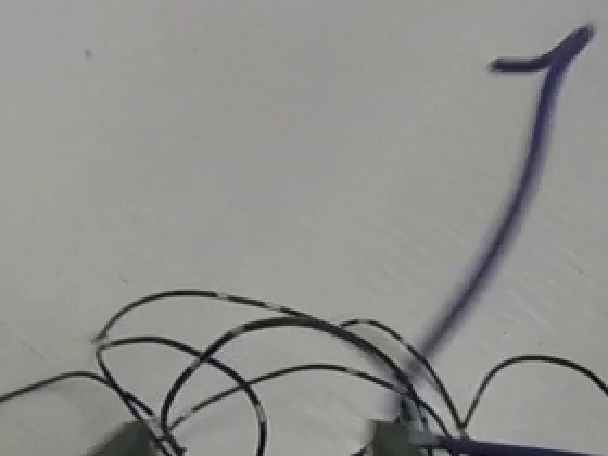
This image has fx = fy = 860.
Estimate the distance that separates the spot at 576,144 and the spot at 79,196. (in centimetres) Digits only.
17
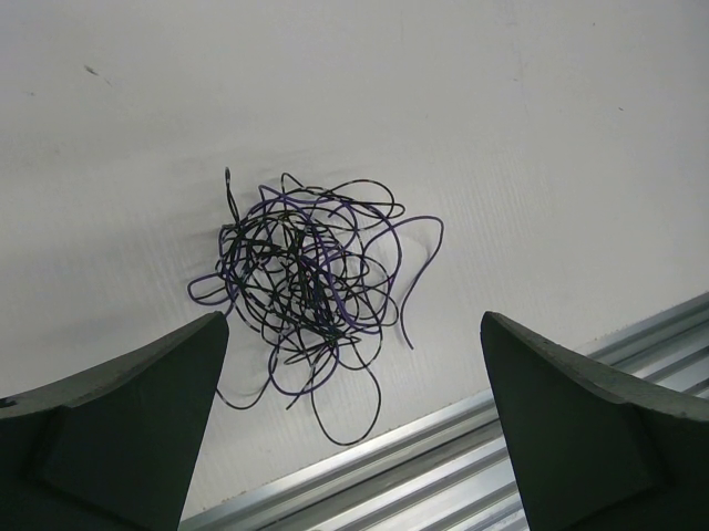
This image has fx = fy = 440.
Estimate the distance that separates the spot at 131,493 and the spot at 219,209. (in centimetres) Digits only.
20
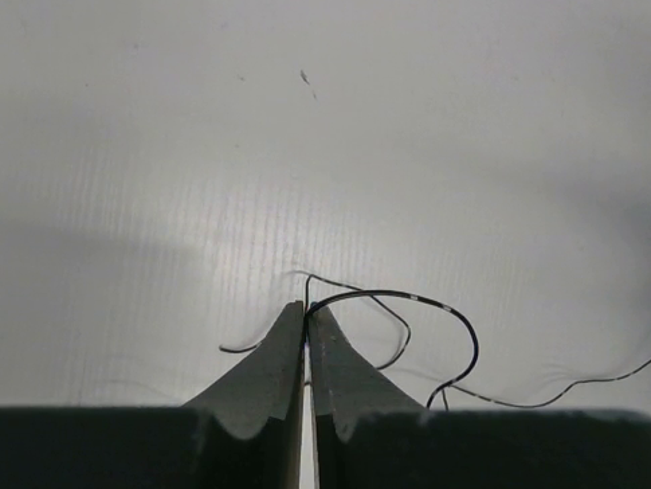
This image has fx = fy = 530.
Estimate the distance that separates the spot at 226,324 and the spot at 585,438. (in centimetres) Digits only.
24
